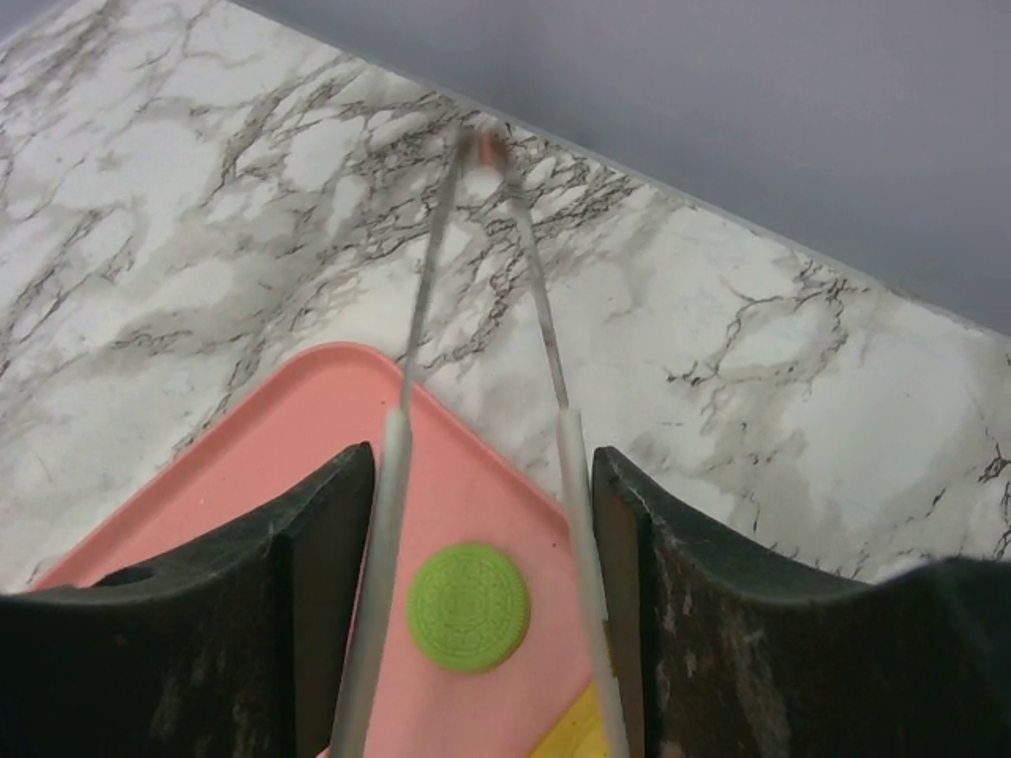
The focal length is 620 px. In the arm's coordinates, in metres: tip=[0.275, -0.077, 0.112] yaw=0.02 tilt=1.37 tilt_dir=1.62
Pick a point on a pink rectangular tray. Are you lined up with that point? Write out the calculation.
Pink rectangular tray: pixel (324, 401)
Spot straight below the gripper: (533, 555)
Gap right in the image ≈ -0.091 m
Gap up in the image ≈ 0.070 m
Image right, in the arm's axes = (cos(yaw), sin(yaw)) = (cos(0.02), sin(0.02)) = (1.000, 0.020)
Image up, in the arm's axes = (-sin(yaw), cos(yaw)) = (-0.020, 1.000)
Move = gap right × image right + gap up × image up = -0.091 × (1.000, 0.020) + 0.070 × (-0.020, 1.000) = (-0.092, 0.068) m
Goal = tip + move = (0.275, -0.077) + (-0.092, 0.068) = (0.183, -0.009) m
Distance to move = √((-0.092)² + 0.068²) = 0.114 m
Lined up (within 0.02 m)? 0.114 ≥ 0.02, so no
